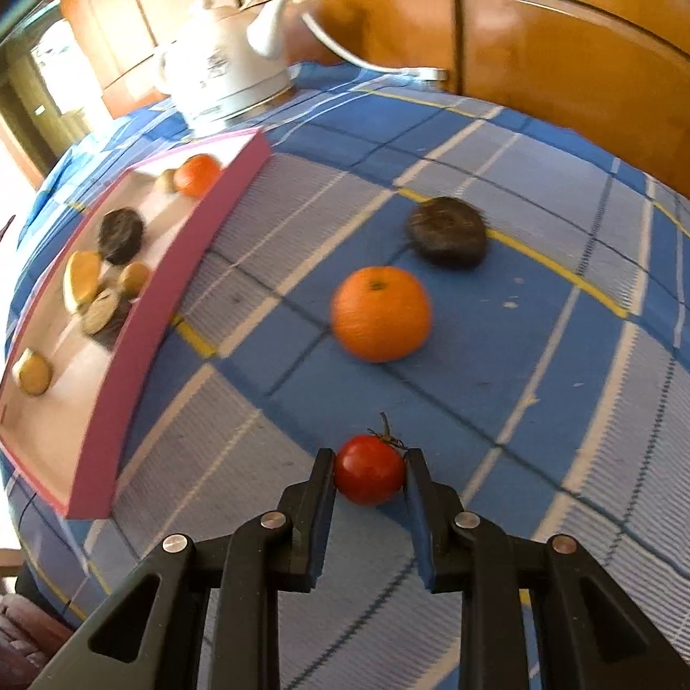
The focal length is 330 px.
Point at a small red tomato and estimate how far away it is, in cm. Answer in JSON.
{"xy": [369, 475], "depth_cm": 10.7}
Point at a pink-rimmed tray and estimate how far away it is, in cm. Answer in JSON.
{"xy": [164, 297], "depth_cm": 15.4}
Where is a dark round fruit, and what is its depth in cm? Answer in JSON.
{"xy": [448, 231], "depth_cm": 15.0}
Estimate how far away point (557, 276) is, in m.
0.157
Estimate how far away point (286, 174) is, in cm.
21.0
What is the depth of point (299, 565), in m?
0.065
